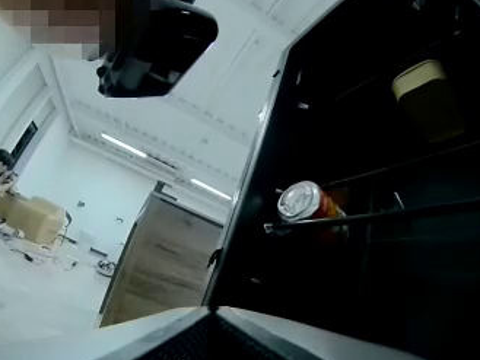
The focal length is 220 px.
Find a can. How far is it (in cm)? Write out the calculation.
Location: (305, 204)
Opposite edges: (277, 204), (332, 198)
Size in the image = √((332 − 277)² + (204 − 198)²) = 55 px
Actual size ≈ 7.0 cm
Depth = focal length × actual size / size in the image = 220 × 7.0 / 55 = 28.0 cm
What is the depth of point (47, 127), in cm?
219.3
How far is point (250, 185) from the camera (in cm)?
30.5
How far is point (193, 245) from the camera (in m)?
0.840
